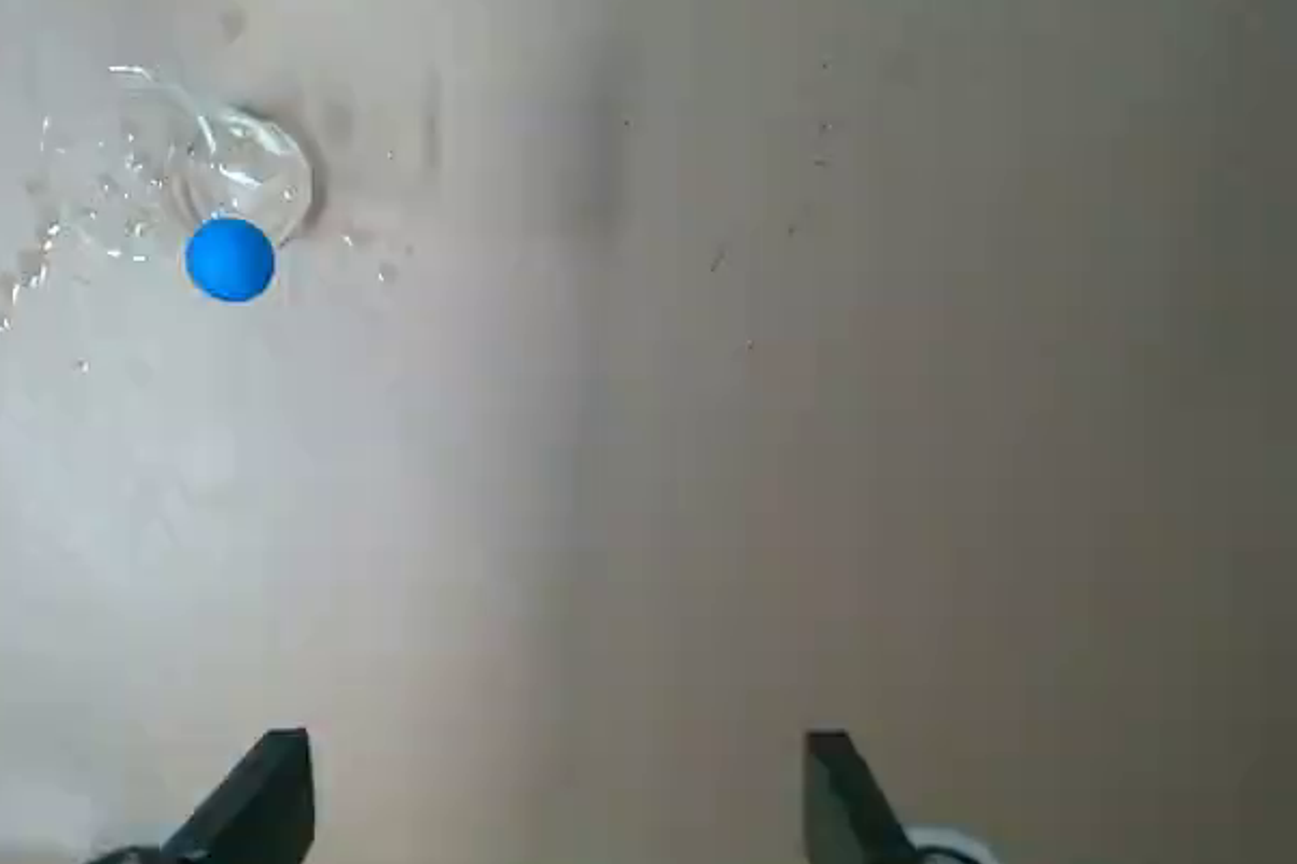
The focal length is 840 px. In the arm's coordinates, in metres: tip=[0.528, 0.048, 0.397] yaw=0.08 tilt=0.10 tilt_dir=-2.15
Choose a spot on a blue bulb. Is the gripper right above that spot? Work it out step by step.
Blue bulb: at (231, 261)
Where the gripper would land: (635, 415)
Offset right in the picture ≈ -0.154 m
Offset up in the picture ≈ 0.095 m
Picture right, in the arm's axes = (cos(yaw), sin(yaw)) = (cos(0.08), sin(0.08)) = (0.997, 0.080)
Picture up, in the arm's axes = (-sin(yaw), cos(yaw)) = (-0.080, 0.997)
Move = offset right * picture right + offset up * picture up = -0.154 * (0.997, 0.080) + 0.095 * (-0.080, 0.997) = (-0.161, 0.082) m
Target = tip + move = (0.528, 0.048) + (-0.161, 0.082) = (0.367, 0.130) m
Distance to move = sqrt((-0.161)^2 + 0.082^2) = 0.181 m
Lined up (within 0.02 m)? 0.181 >= 0.02, so no
